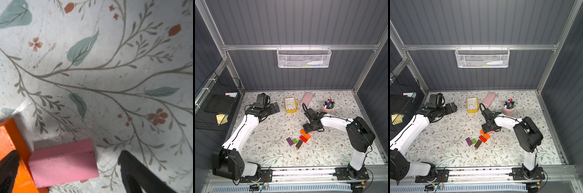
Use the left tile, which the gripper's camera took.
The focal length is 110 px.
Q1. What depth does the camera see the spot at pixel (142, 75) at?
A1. 0.10 m

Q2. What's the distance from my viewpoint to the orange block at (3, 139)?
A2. 0.08 m

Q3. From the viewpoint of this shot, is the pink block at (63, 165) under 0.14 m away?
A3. Yes

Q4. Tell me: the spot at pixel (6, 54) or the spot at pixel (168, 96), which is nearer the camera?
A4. The spot at pixel (6, 54)

